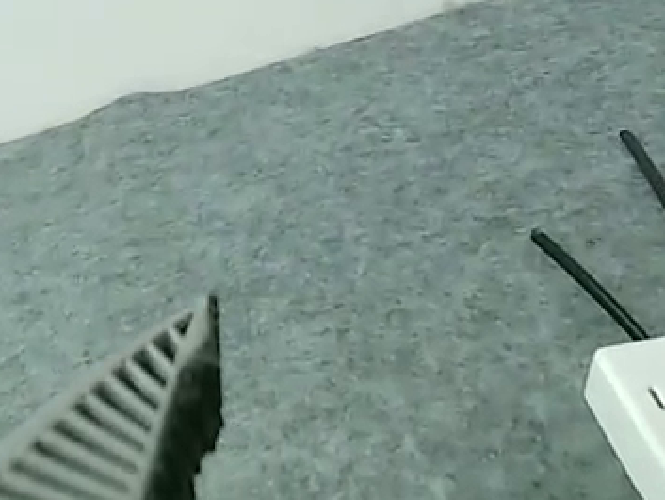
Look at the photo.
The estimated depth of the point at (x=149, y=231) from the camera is 36.8 cm.
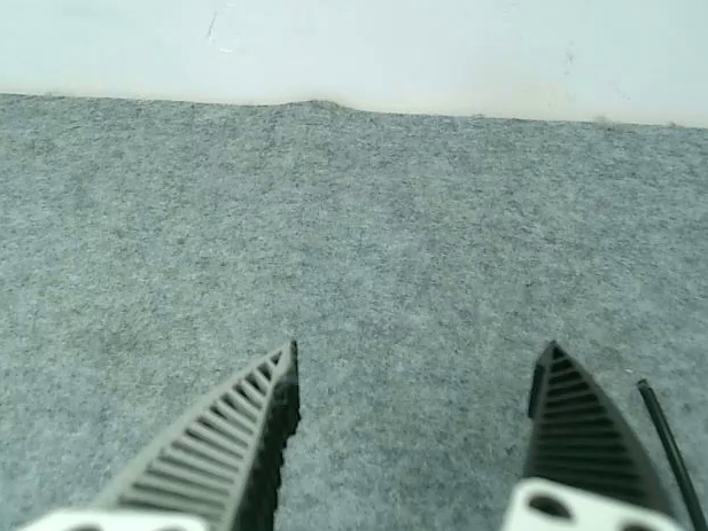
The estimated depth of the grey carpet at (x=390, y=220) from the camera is 28.2 cm.
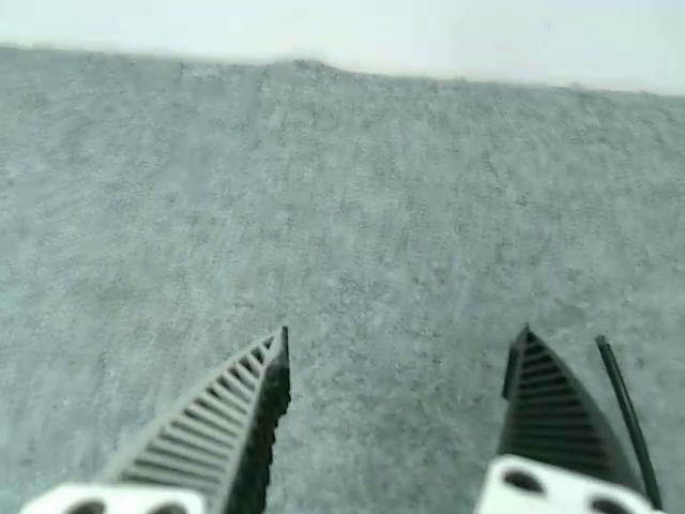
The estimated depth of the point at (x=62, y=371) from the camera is 20.8 cm.
